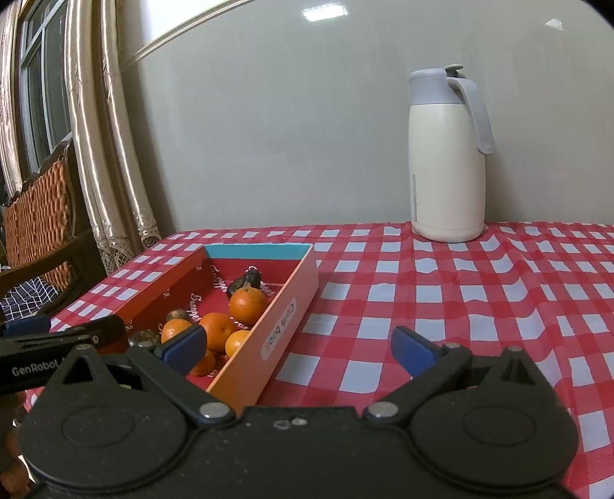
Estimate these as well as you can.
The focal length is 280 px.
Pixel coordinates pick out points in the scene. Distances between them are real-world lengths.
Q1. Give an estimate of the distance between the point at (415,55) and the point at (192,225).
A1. Roughly 0.677 meters.

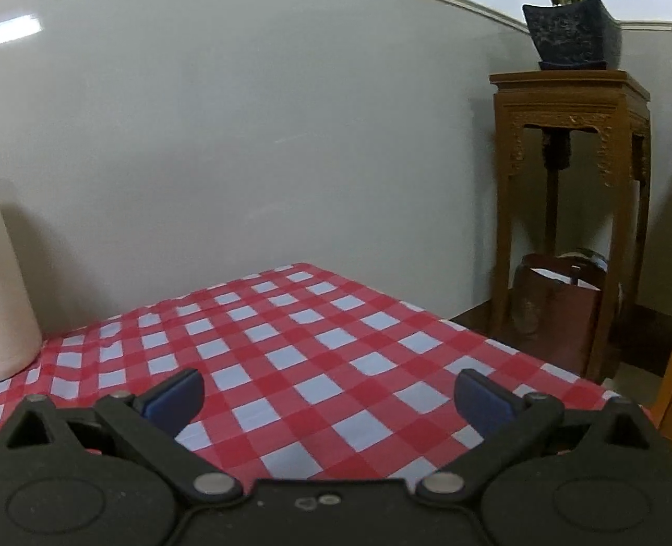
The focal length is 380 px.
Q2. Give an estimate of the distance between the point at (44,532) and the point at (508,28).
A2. Roughly 1.219 meters.

